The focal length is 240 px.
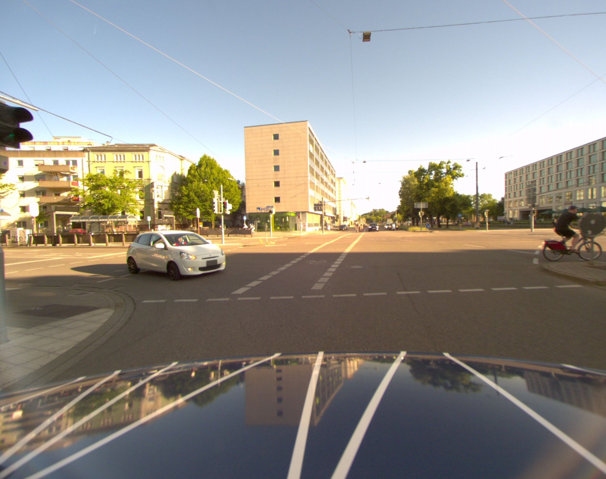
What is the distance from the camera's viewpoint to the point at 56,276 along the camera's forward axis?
9.90 metres

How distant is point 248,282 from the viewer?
7529 millimetres

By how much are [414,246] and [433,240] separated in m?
5.74

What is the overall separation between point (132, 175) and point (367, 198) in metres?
43.5

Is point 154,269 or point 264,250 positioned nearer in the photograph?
point 154,269

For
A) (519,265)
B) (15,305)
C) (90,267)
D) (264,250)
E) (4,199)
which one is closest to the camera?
(15,305)

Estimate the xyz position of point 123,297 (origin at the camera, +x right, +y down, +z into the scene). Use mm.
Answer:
(-4519, 1466, 6646)

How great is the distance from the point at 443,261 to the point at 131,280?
11205mm

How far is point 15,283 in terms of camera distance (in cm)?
894

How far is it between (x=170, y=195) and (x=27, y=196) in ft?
81.0

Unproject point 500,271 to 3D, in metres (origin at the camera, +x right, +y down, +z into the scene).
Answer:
(6.16, 0.98, 7.13)

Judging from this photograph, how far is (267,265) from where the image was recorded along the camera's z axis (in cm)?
1018

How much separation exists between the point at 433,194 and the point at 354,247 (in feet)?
153

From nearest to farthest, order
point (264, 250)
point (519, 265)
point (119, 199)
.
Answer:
point (519, 265) → point (264, 250) → point (119, 199)

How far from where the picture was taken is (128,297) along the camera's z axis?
6.70m

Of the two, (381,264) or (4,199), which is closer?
(381,264)

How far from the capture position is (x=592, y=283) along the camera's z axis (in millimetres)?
4968

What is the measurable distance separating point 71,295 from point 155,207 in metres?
45.6

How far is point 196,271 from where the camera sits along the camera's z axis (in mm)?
7569

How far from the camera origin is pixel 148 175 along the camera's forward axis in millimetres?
47560

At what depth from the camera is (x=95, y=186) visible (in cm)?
4116

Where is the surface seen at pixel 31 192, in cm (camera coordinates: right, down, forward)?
(-4906, -855, 4822)

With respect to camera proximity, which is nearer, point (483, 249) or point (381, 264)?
point (381, 264)
